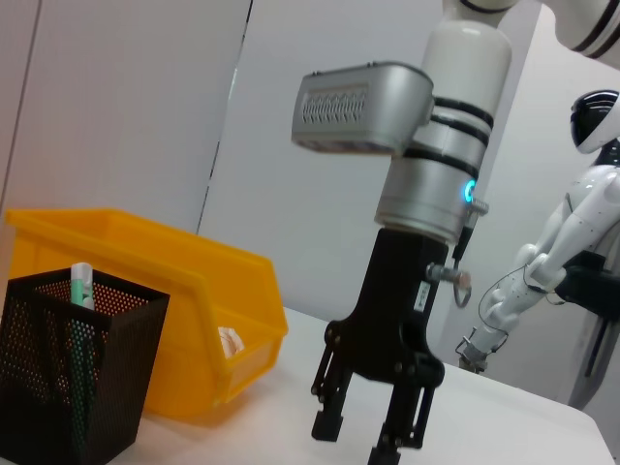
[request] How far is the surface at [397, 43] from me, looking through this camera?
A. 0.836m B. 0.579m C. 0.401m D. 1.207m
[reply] A
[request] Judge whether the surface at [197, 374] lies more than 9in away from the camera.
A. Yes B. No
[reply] A
